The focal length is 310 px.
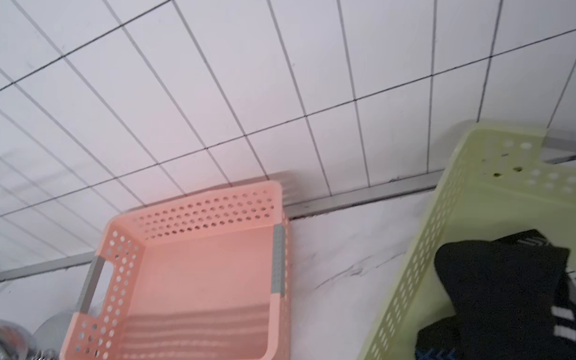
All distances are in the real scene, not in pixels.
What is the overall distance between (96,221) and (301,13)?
46.3 cm

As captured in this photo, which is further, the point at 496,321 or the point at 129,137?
the point at 129,137

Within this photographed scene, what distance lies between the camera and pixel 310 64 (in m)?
0.340

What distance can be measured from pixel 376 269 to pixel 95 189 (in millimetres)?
425

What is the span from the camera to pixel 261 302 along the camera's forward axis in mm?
402

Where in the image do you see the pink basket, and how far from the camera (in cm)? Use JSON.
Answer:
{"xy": [205, 212], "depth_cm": 45.8}

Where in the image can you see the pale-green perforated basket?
(403, 303)

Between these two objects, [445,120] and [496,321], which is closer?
[496,321]

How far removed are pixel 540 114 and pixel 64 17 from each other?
0.512 meters

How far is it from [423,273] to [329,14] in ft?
0.880

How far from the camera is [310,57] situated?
0.334 m

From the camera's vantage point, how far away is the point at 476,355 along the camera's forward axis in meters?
0.276

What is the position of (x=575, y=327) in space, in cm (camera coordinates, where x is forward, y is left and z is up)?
(26.9, -23.2, -11.3)

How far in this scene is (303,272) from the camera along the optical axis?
16.27 inches

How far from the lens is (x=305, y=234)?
1.469 ft

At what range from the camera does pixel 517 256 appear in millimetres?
302

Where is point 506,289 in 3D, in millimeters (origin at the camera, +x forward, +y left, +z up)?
(288, -190, -92)

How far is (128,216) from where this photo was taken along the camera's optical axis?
0.468m

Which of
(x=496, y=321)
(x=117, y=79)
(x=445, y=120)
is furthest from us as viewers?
(x=445, y=120)
